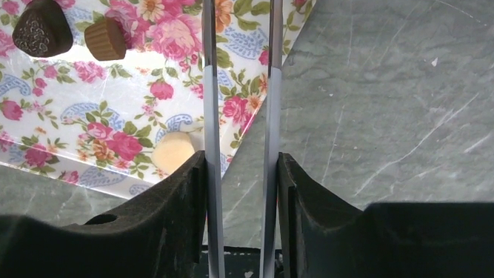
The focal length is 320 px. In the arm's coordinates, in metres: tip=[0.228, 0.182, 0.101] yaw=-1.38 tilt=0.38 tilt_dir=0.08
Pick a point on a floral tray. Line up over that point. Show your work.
Floral tray: pixel (64, 117)
Spot straight below the gripper: (243, 83)
Offset right in the image ≈ -0.129 m
Offset up in the image ≈ -0.021 m
Image right, in the arm's axes = (cos(yaw), sin(yaw)) = (cos(-1.38), sin(-1.38)) = (0.190, -0.982)
Image up, in the arm's axes = (-sin(yaw), cos(yaw)) = (0.982, 0.190)
Move = offset right × image right + offset up × image up = -0.129 × (0.190, -0.982) + (-0.021) × (0.982, 0.190) = (-0.045, 0.123) m
Goal = tip + move = (0.228, 0.182) + (-0.045, 0.123) = (0.183, 0.305) m
Length of the move = √((-0.045)² + 0.123²) = 0.131 m
Already lined up (within 0.02 m)? 0.131 ≥ 0.02, so no
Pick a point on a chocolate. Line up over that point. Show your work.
Chocolate: pixel (42, 34)
Spot straight below the gripper: (243, 83)
Offset right in the image ≈ -0.116 m
Offset up in the image ≈ 0.043 m
Image right, in the arm's axes = (cos(yaw), sin(yaw)) = (cos(-1.38), sin(-1.38)) = (0.190, -0.982)
Image up, in the arm's axes = (-sin(yaw), cos(yaw)) = (0.982, 0.190)
Move = offset right × image right + offset up × image up = -0.116 × (0.190, -0.982) + 0.043 × (0.982, 0.190) = (0.020, 0.122) m
Goal = tip + move = (0.228, 0.182) + (0.020, 0.122) = (0.248, 0.304) m
Length of the move = √(0.020² + 0.122²) = 0.124 m
Already lined up (within 0.02 m)? 0.124 ≥ 0.02, so no
